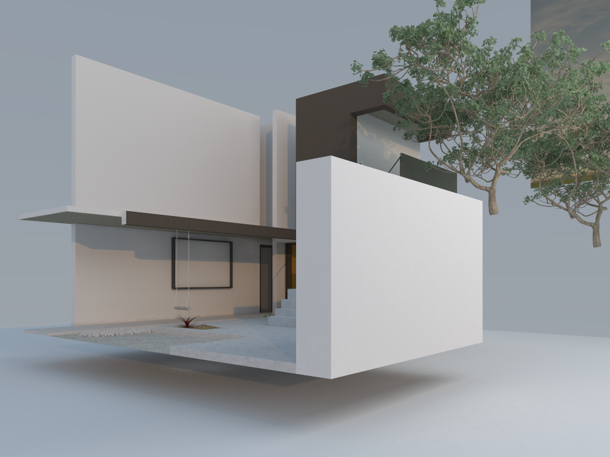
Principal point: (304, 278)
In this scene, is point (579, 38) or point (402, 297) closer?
point (402, 297)

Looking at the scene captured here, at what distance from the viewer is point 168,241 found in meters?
13.0

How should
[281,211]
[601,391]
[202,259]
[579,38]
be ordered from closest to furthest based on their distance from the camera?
1. [601,391]
2. [202,259]
3. [281,211]
4. [579,38]

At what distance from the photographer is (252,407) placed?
22.7ft

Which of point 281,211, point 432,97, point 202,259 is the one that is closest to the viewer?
point 432,97

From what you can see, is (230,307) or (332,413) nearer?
(332,413)

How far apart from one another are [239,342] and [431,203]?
342cm

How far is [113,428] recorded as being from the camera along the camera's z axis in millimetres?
5970

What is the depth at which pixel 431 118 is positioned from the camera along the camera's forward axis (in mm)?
11022

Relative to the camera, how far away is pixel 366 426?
238 inches

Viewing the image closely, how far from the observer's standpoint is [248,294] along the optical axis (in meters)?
15.1

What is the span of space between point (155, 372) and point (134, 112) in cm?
637

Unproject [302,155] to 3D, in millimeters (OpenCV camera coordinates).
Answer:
(-71, -3230, 13847)

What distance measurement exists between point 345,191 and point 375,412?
285 cm

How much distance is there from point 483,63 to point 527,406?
5.99 metres

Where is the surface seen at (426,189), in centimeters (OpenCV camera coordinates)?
(166, -122, 722)

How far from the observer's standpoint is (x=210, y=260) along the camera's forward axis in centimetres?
1404

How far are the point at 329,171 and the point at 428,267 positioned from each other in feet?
7.97

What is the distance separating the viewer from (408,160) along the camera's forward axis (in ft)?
41.9

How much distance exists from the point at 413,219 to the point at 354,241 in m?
1.43

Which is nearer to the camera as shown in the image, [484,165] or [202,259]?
[484,165]

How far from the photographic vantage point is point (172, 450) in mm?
5202

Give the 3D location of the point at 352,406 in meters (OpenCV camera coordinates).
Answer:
(0.63, 1.71, 6.98)
